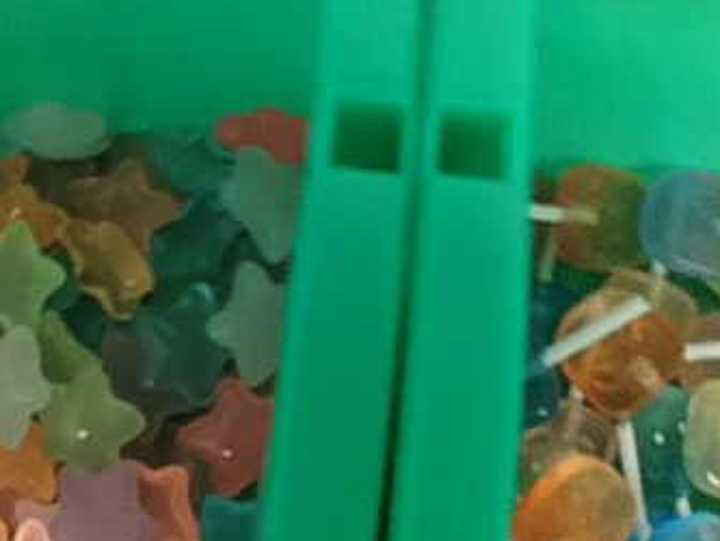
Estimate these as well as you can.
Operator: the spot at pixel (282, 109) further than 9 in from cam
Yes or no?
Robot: no
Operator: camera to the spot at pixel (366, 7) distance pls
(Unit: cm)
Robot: 6.9 cm
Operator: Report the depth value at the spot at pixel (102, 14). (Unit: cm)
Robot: 9.5 cm
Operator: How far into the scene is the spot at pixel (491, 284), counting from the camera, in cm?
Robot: 6.2 cm
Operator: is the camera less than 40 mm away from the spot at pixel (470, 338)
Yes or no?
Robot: no
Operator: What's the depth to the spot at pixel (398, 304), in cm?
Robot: 6.3 cm
